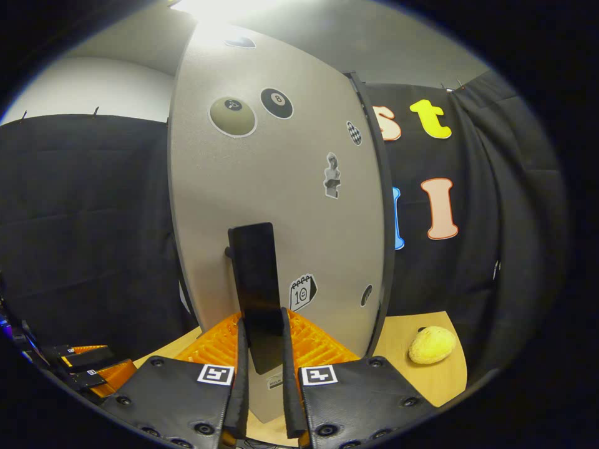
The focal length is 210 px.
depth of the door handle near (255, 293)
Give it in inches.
about 4.6 in
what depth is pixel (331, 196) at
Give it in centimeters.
about 22.6 cm
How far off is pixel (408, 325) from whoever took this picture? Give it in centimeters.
about 64.9 cm
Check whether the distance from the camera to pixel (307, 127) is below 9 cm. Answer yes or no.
no
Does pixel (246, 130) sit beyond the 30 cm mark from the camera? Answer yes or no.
no
